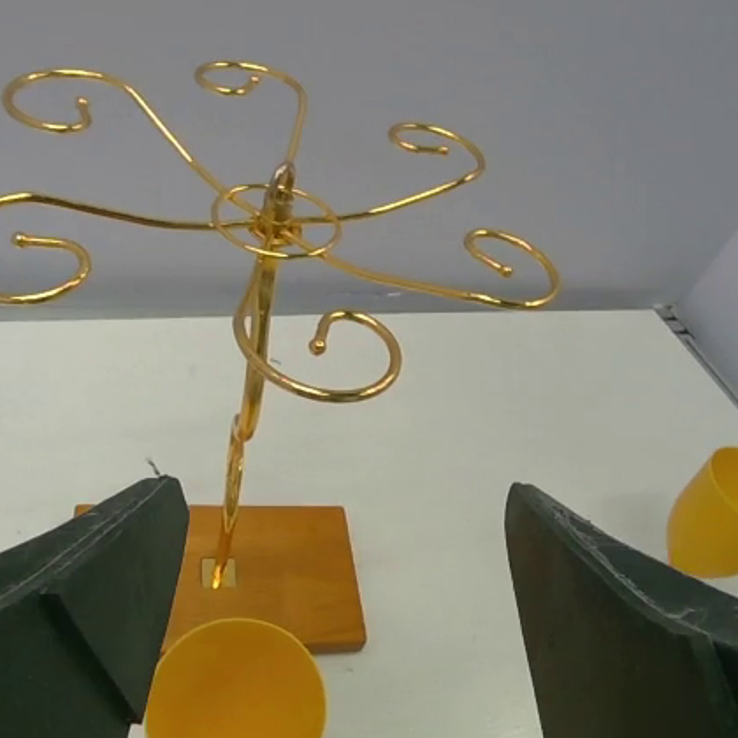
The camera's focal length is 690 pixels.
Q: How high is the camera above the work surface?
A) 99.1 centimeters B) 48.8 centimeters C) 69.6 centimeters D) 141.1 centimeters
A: B
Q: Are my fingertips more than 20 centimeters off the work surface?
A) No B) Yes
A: B
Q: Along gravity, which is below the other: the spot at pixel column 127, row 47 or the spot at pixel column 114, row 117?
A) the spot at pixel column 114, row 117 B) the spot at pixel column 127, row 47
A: A
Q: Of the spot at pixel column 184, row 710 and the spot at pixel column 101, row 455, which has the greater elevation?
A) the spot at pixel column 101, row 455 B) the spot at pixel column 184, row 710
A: B
